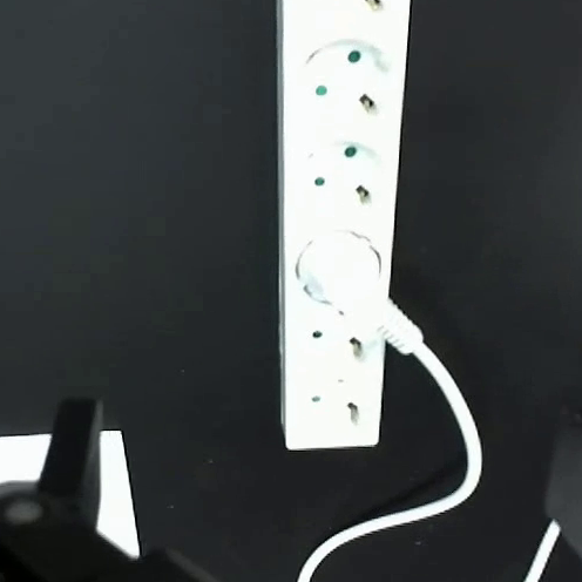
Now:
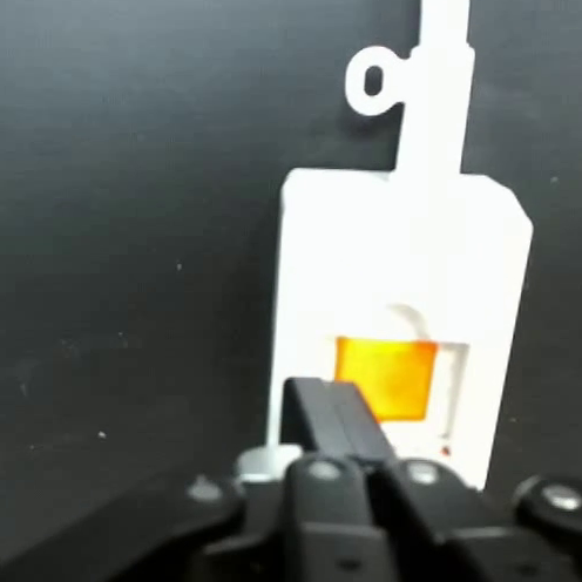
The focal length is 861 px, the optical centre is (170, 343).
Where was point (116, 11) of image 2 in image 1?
out of view
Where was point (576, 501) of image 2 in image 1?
on the gripper
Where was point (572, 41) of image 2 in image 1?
out of view
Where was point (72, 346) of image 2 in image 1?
out of view
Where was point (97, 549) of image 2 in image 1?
on the gripper
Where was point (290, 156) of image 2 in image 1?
out of view
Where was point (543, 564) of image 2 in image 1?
on the gripper
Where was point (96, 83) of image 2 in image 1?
out of view
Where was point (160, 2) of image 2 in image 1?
out of view
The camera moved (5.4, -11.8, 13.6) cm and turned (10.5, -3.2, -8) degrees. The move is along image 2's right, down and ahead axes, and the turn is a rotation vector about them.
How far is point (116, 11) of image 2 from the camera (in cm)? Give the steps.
In image 1: out of view, so can't triangulate
Depth ≈ 20.1 cm
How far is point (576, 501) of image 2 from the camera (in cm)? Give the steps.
In image 1: it moves with the camera, so can't triangulate
Depth ≈ 11.9 cm
